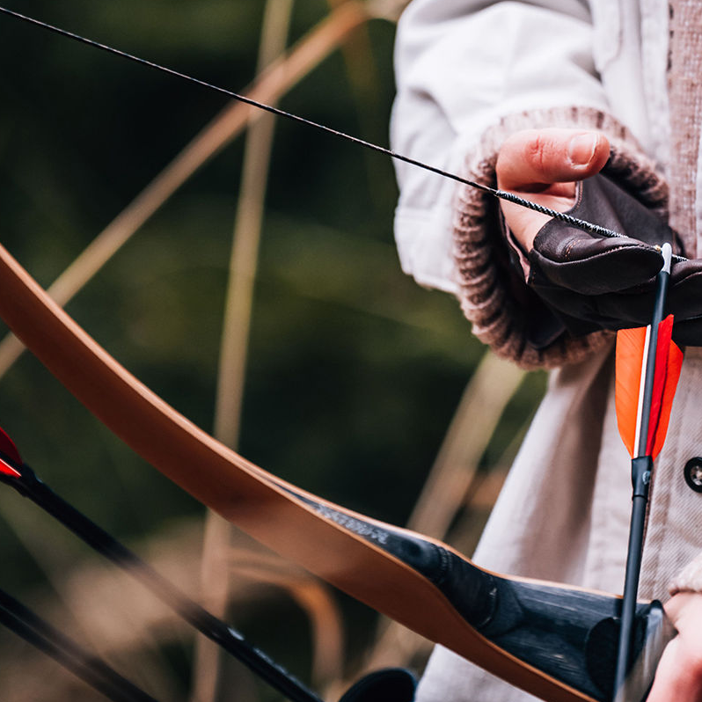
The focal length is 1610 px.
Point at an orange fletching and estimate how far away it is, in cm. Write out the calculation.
Pixel: (632, 383)
Endpoints: (648, 329), (650, 455)
Span in pixels = sqrt((650 - 648)**2 + (455 - 329)**2) = 126 px
True span ~ 5.4 cm
Depth = focal length * true span / span in pixels = 1610 * 5.4 / 126 = 69.0 cm
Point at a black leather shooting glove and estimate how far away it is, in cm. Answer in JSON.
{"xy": [630, 276], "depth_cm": 67.3}
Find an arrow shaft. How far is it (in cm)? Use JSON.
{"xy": [186, 608], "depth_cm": 71.3}
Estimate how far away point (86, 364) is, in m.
0.68
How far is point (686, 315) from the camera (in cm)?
68.0
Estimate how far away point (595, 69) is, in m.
0.89
